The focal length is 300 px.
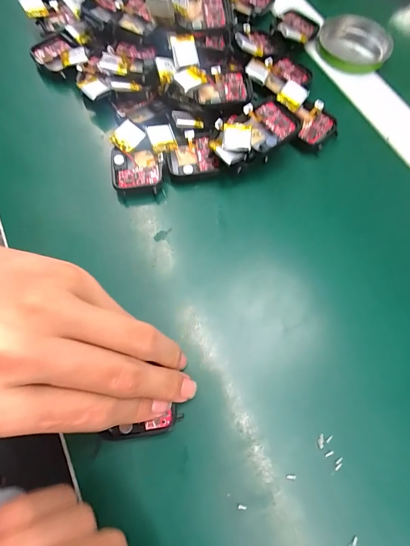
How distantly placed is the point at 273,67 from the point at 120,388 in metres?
0.279

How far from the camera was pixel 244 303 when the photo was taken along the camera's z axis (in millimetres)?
632

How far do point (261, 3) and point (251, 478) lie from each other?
1.315 feet

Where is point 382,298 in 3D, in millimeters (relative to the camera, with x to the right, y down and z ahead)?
(331, 47, 568)

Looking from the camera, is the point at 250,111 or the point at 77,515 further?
the point at 250,111

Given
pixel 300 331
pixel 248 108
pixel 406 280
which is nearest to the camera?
pixel 248 108

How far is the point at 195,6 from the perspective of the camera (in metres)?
0.246

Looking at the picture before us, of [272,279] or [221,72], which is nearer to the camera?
[221,72]

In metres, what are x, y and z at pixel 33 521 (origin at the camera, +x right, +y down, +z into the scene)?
(-0.066, 0.095, 0.117)

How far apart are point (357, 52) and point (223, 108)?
17.9 cm

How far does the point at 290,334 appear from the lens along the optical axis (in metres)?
0.624

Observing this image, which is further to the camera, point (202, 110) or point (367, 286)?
point (367, 286)

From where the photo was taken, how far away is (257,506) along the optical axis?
159 millimetres

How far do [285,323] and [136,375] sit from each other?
53.2 cm

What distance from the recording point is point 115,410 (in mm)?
132

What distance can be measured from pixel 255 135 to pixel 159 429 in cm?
20.4

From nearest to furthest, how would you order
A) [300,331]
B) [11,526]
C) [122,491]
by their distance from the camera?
[11,526] → [122,491] → [300,331]

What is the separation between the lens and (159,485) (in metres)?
0.167

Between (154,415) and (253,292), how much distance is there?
19.05 inches

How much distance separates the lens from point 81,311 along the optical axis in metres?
0.125

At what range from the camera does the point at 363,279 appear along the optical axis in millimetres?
575

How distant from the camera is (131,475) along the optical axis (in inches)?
6.61

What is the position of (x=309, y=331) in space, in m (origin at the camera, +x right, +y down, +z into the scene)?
(0.210, 0.118, 0.614)
